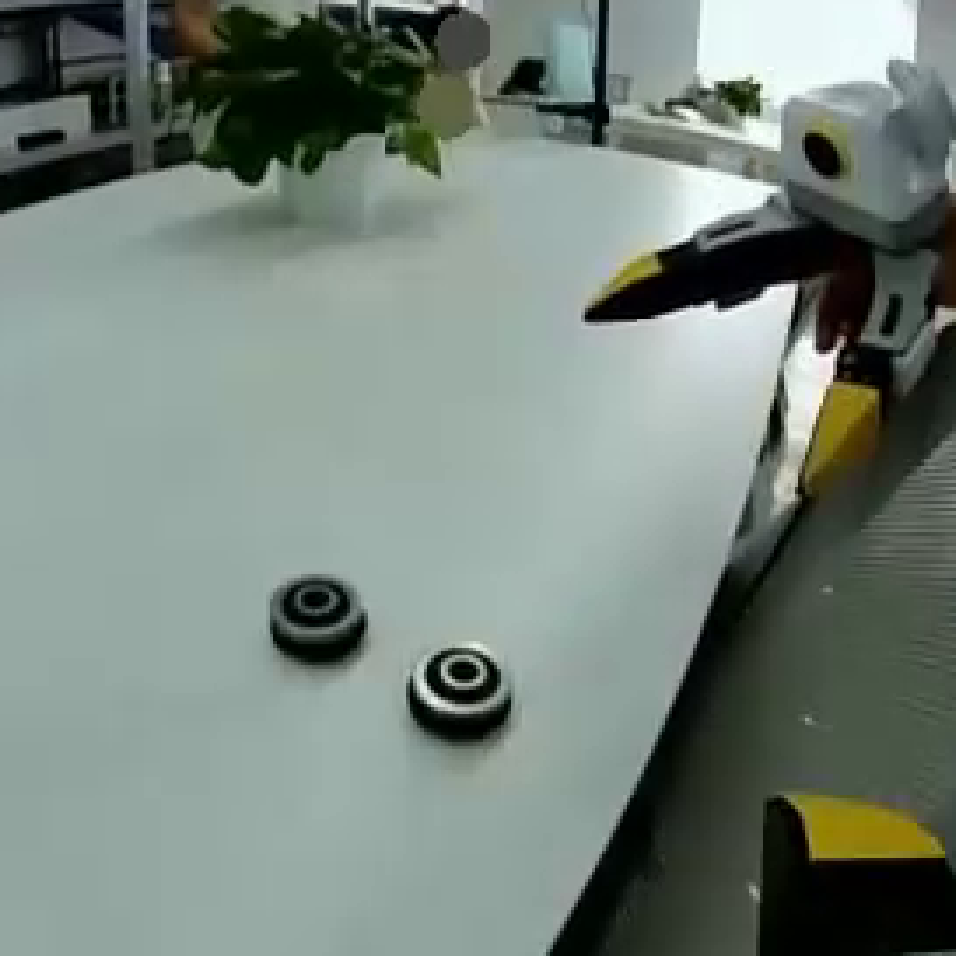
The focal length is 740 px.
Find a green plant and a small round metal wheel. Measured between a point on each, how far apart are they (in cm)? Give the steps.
Green plant: pixel (302, 89), depth ≈ 81.9 cm
Small round metal wheel: pixel (320, 618), depth ≈ 32.2 cm
Offset in the image plane ≈ 53.4 cm
Depth offset = 81.9 − 32.2 = 49.7 cm
Distance = √(offset in the image plane² + depth offset²) = √(53.4² + 49.7²) = 72.9 cm
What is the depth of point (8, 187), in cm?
236.4
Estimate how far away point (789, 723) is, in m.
0.270
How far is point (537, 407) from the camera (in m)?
0.527
